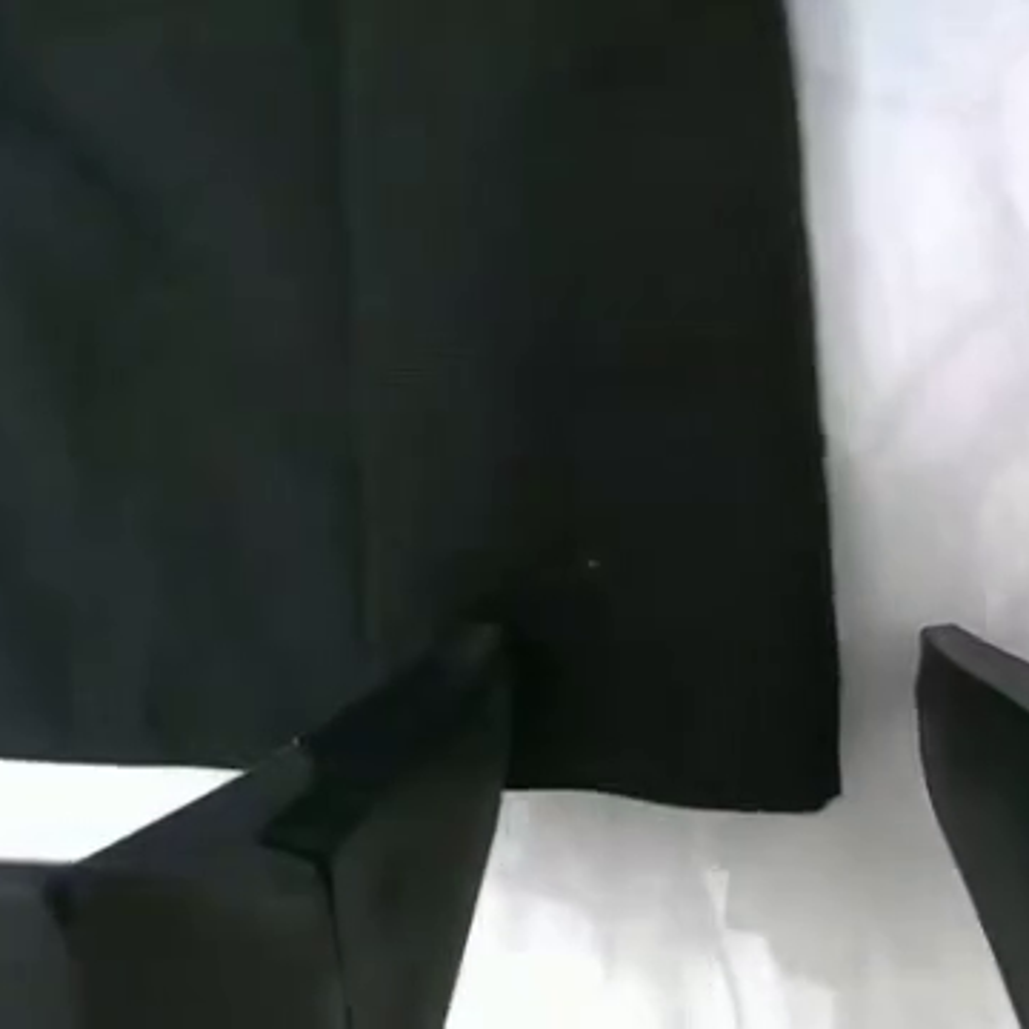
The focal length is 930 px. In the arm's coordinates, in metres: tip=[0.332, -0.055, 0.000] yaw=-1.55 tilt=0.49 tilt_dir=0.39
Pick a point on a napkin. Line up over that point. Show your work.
Napkin: pixel (278, 373)
Going straight down, the gripper lands at: (720, 681)
Error right in the picture ≈ -0.063 m
Error up in the picture ≈ 0.043 m
Picture right, in the arm's axes = (cos(yaw), sin(yaw)) = (cos(-1.55), sin(-1.55)) = (0.021, -1.000)
Picture up, in the arm's axes = (-sin(yaw), cos(yaw)) = (1.000, 0.021)
Move = error right × picture right + error up × picture up = -0.063 × (0.021, -1.000) + 0.043 × (1.000, 0.021) = (0.042, 0.064) m
New position = tip + move = (0.332, -0.055) + (0.042, 0.064) = (0.374, 0.009) m
Distance to move = √(0.042² + 0.064²) = 0.077 m
Lined up before the move (within 0.02 m)? 0.077 ≥ 0.02, so no
